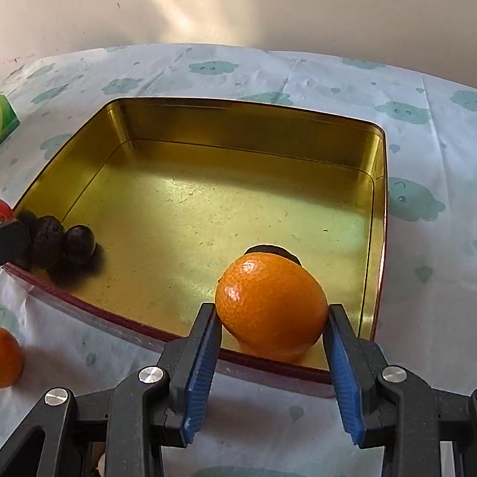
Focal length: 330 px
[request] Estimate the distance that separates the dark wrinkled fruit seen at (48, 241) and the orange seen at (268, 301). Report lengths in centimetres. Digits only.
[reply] 17.1
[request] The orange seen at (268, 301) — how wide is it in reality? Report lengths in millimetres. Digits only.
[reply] 40
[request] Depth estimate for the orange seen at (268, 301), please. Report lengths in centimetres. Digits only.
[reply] 10.2
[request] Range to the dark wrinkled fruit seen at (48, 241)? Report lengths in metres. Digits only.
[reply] 0.183
